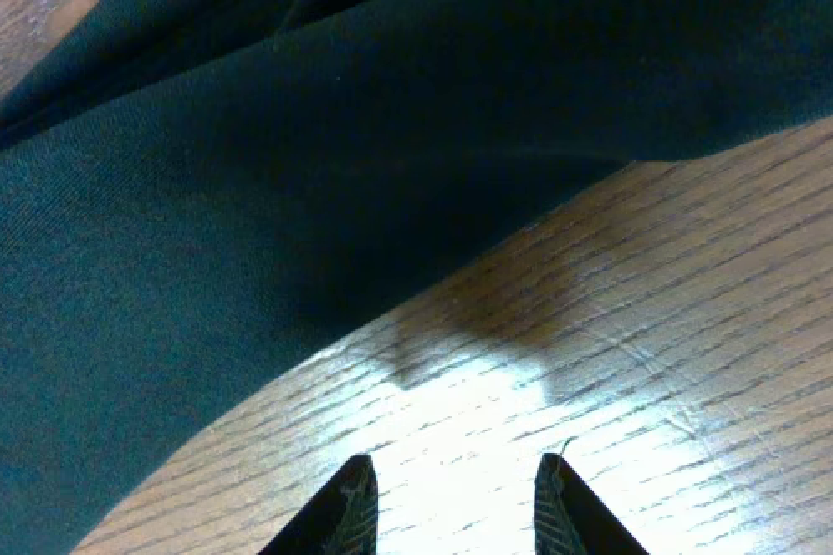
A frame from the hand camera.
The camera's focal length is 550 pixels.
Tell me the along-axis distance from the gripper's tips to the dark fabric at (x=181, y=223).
2.8 cm
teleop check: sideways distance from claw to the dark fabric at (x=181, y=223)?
left 5.3 cm
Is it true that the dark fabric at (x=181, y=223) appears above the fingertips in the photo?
yes
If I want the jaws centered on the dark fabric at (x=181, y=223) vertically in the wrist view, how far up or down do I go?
up 4.1 cm
